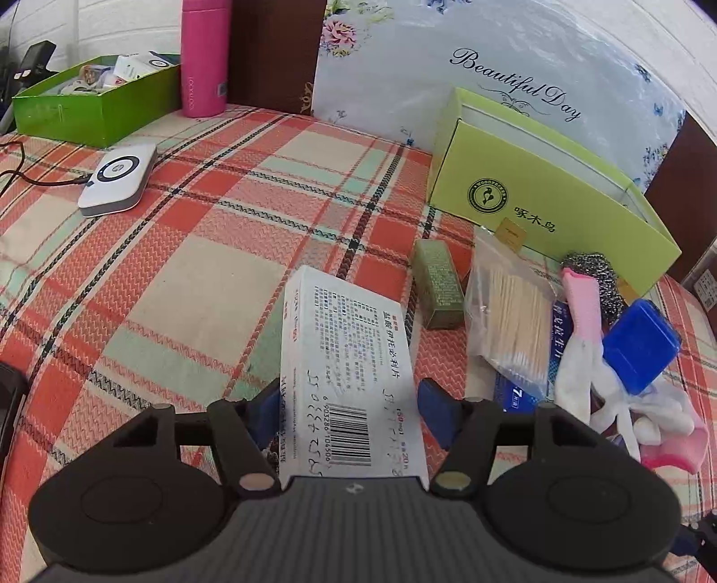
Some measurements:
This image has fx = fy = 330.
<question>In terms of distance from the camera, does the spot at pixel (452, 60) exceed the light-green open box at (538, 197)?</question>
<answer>Yes</answer>
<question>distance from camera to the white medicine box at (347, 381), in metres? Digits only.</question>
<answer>0.132</answer>
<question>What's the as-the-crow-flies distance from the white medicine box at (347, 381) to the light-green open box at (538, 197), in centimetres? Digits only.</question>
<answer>23.4</answer>
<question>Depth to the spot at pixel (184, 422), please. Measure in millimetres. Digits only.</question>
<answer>81</answer>
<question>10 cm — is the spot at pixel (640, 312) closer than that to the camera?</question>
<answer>No</answer>
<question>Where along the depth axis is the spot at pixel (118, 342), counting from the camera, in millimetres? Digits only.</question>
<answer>155</answer>
